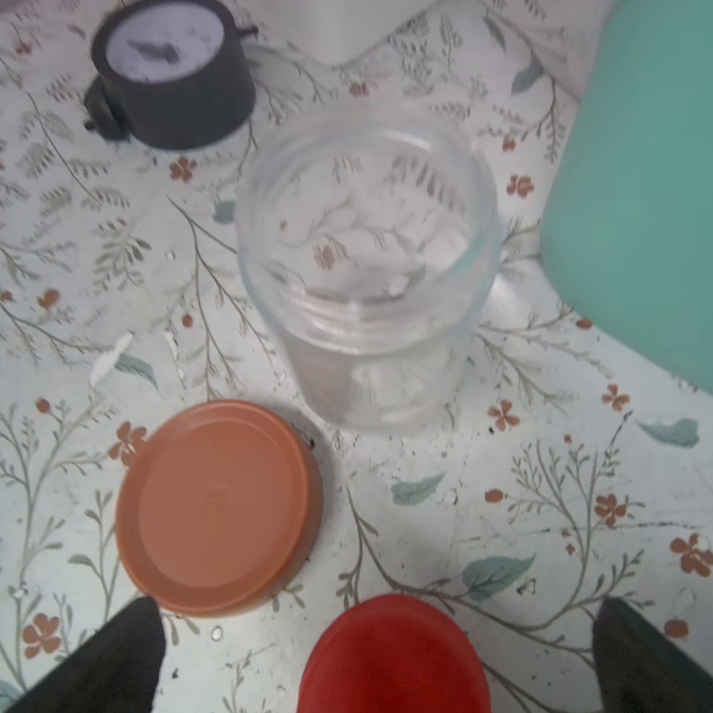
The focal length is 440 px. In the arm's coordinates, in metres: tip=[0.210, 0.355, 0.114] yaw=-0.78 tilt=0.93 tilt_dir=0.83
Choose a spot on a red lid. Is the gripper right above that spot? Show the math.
Red lid: at (396, 700)
Going straight down, the gripper lands at: (392, 621)
Gap right in the picture ≈ 0.001 m
Gap up in the picture ≈ -0.021 m
Picture right, in the arm's axes = (cos(yaw), sin(yaw)) = (cos(-0.78), sin(-0.78)) = (0.711, -0.703)
Picture up, in the arm's axes = (-sin(yaw), cos(yaw)) = (0.703, 0.711)
Move = gap right · picture right + gap up · picture up = 0.001 · (0.711, -0.703) + (-0.021) · (0.703, 0.711) = (-0.014, -0.016) m
Target = tip + move = (0.210, 0.355) + (-0.014, -0.016) = (0.196, 0.339) m
Distance to move = √((-0.014)² + (-0.016)²) = 0.021 m
Lined up (within 0.02 m)? 0.021 ≥ 0.02, so no
